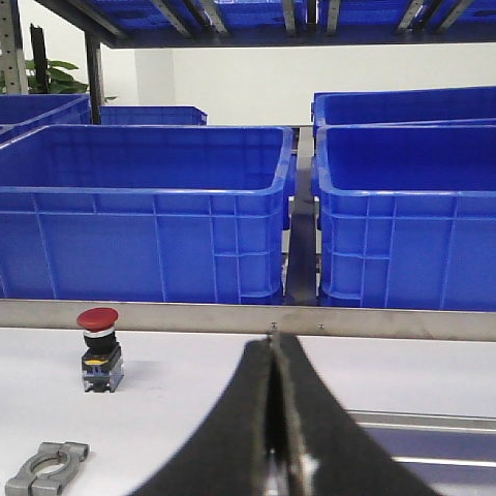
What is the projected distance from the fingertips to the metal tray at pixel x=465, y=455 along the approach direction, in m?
0.223 m
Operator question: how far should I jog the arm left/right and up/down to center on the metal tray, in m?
0.155 m to the right, 0.234 m down
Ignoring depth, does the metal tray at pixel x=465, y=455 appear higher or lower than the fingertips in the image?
lower
